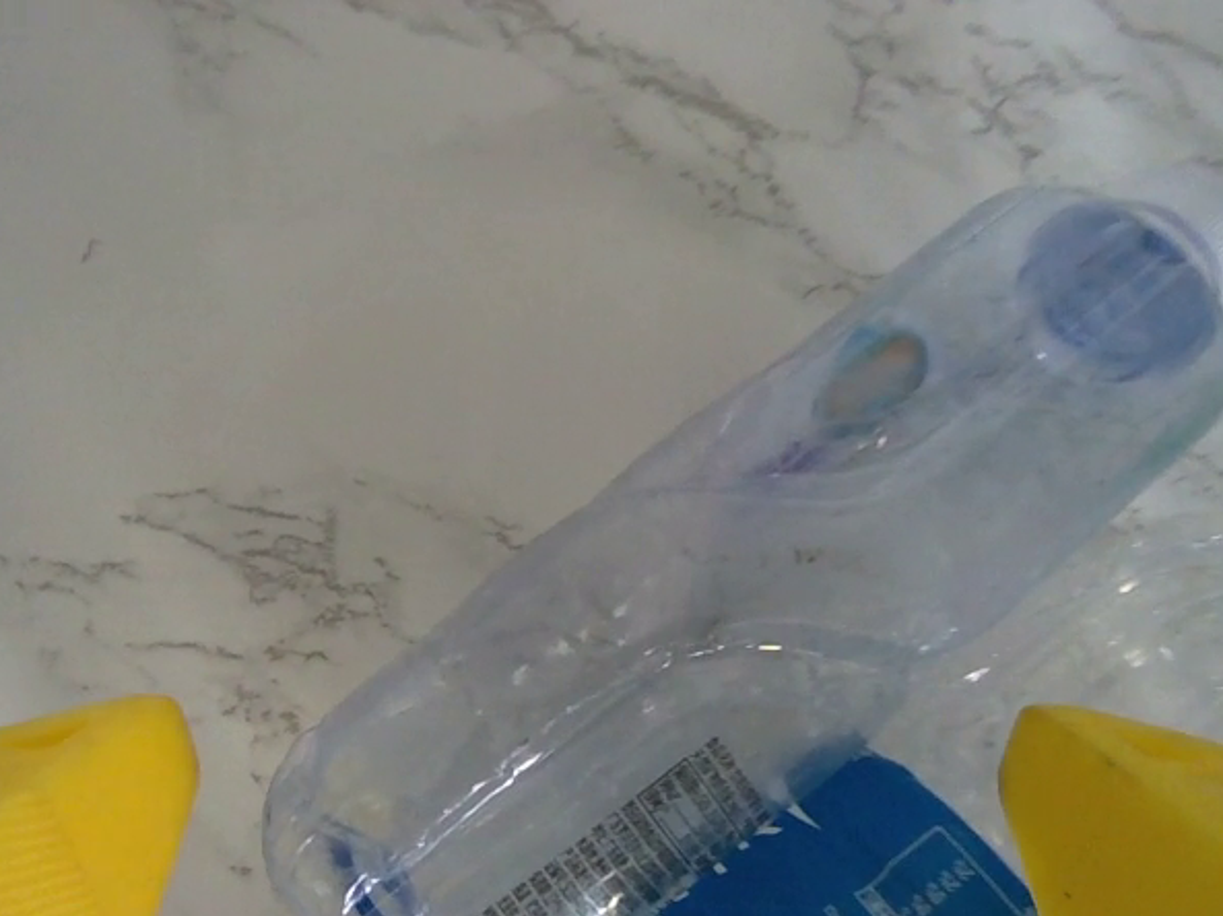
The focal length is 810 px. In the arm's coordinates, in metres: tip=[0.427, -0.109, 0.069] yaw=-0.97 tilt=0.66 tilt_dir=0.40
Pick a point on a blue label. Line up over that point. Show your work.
Blue label: at (840, 884)
Going straight down, the gripper lands at: (590, 735)
Gap right in the picture: about 0.033 m
Gap up in the picture: about -0.020 m
Picture right, in the arm's axes = (cos(yaw), sin(yaw)) = (cos(-0.97), sin(-0.97)) = (0.565, -0.825)
Picture up, in the arm's axes = (-sin(yaw), cos(yaw)) = (0.825, 0.565)
Move = gap right * picture right + gap up * picture up = 0.033 * (0.565, -0.825) + (-0.020) * (0.825, 0.565) = (0.002, -0.039) m
Target = tip + move = (0.427, -0.109) + (0.002, -0.039) = (0.429, -0.148) m
Distance to move = sqrt(0.002^2 + (-0.039)^2) = 0.039 m
Lined up already (within 0.02 m)? 0.039 >= 0.02, so no
